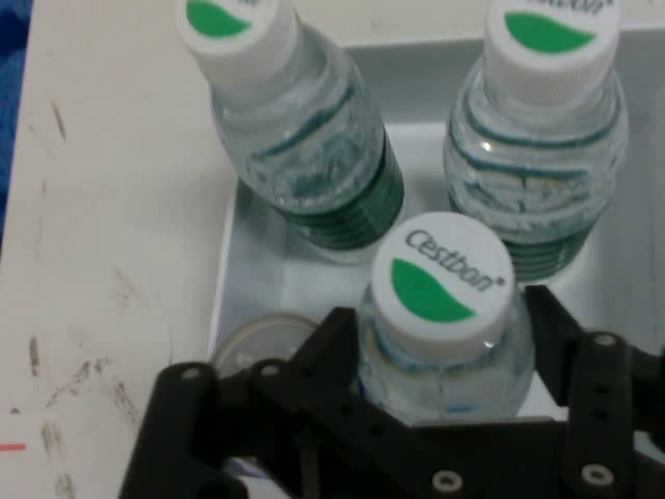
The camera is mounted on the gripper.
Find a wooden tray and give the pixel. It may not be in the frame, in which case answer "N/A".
N/A

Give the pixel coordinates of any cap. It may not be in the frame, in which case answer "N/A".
442,282

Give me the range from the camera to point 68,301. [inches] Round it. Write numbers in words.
Fifteen inches.

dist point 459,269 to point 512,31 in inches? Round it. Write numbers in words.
Two inches.

